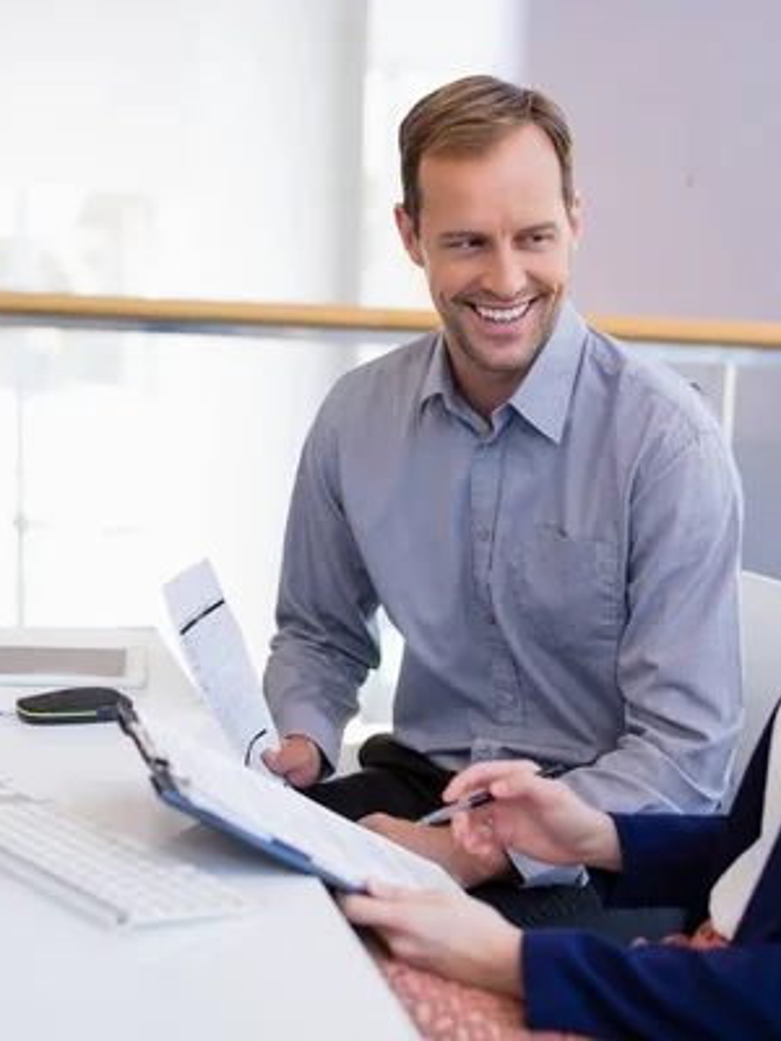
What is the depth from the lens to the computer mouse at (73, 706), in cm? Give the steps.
Edges: (15, 708), (131, 703)
True span parallel to the image plane ≈ 10.2 cm
Apparent span = √((131 − 15)² + (708 − 703)²) = 116 px
Focal length ≈ 2020 px
Depth = focal length × true span ÷ apparent span = 2020 × 10.2 ÷ 116 = 177.6 cm
